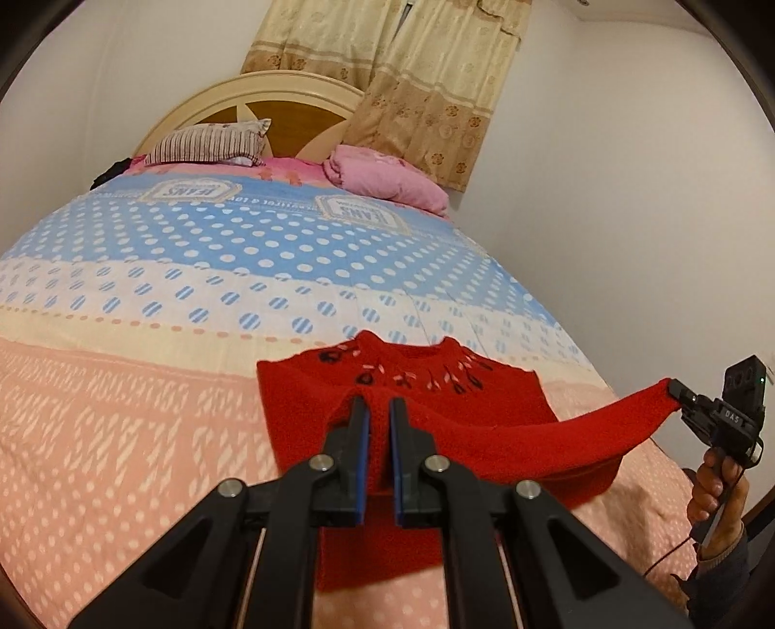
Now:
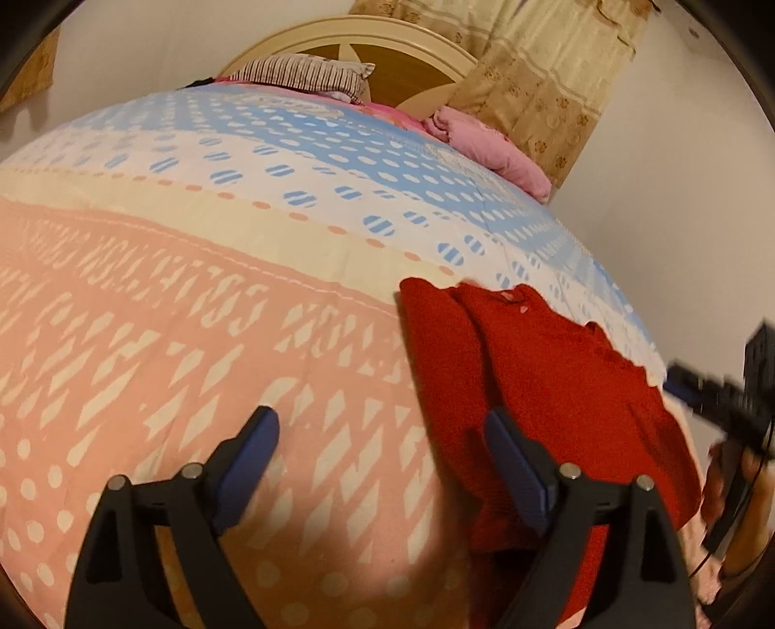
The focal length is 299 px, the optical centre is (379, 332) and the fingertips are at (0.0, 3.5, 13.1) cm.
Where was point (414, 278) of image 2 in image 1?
[262, 361]
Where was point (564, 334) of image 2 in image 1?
[404, 361]
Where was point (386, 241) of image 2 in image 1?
[253, 332]
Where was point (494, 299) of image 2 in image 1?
[330, 353]
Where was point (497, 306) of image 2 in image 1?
[332, 359]
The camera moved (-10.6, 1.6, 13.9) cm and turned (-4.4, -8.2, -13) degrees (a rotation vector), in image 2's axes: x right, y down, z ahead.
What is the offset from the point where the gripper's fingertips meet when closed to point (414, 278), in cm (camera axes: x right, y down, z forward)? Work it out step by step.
In image 1: (262, 361)
Lens distortion: too large to triangulate
Depth ~ 18.7 cm
Right of the camera = (x - centre x) * depth / focal length = (414 - 379) * 18.7 / 299 = 2.2 cm
Down from the camera = (y - centre y) * depth / focal length = (278 - 332) * 18.7 / 299 = -3.4 cm
From the fingertips = (right, down, depth) - fingertips = (2.2, -3.4, 18.7) - (0.0, 3.5, 13.1) = (2.2, -6.9, 5.6) cm
Between the fingers? no
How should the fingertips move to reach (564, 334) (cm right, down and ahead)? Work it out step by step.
In image 1: (404, 361)
Lens distortion: too large to triangulate
Depth ~ 23.7 cm
Right of the camera ~ 17.0 cm
Down from the camera ~ 0.1 cm
From the fingertips = (right, down, depth) - fingertips = (17.0, 0.1, 23.7) - (0.0, 3.5, 13.1) = (17.0, -3.4, 10.6) cm
Between the fingers? no
